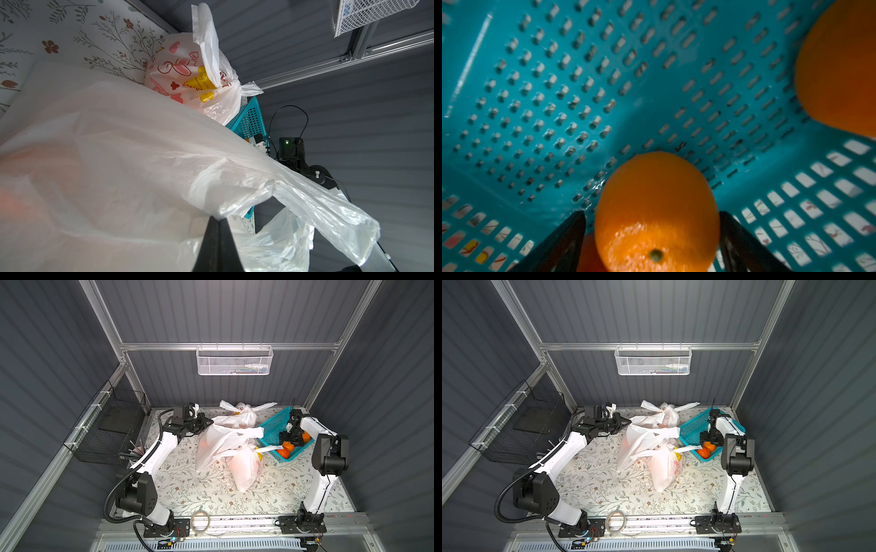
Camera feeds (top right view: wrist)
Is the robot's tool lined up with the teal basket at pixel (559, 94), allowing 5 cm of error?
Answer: no
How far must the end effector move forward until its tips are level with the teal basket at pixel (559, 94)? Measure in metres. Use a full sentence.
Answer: Moving straight along its axis, the tool tip reaches the level of the teal basket at pixel (559, 94) after 0.035 m.
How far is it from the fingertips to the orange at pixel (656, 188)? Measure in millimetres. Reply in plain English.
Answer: Straight-line range from the fingertips to the orange at pixel (656, 188): 31 mm.
